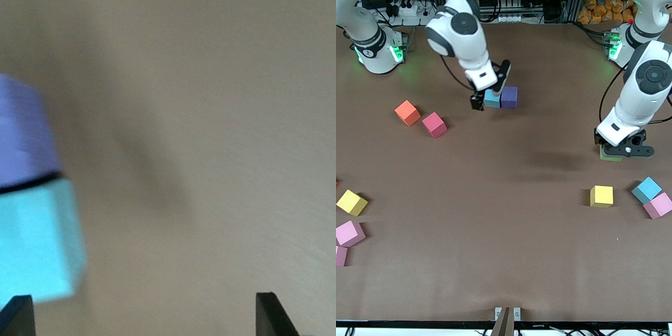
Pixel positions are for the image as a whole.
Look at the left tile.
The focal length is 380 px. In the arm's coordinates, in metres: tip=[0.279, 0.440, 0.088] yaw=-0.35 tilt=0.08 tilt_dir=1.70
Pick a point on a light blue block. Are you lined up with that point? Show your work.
Light blue block: pixel (8, 252)
Going straight down, the gripper lands at: (158, 242)
Gap right in the image: about -0.077 m
Gap up in the image: about 0.010 m (measured in the arm's xy plane; from this camera angle, the point appears below the landing spot)
Image right, in the arm's axes = (cos(yaw), sin(yaw)) = (cos(-0.35), sin(-0.35)) = (0.939, -0.343)
Image up, in the arm's axes = (-sin(yaw), cos(yaw)) = (0.343, 0.939)
Move = gap right * image right + gap up * image up = -0.077 * (0.939, -0.343) + 0.010 * (0.343, 0.939) = (-0.069, 0.036) m
Goal = tip + move = (0.279, 0.440) + (-0.069, 0.036) = (0.210, 0.476) m
Distance to move = sqrt((-0.069)^2 + 0.036^2) = 0.078 m
Lined up (within 0.02 m)? 0.078 >= 0.02, so no
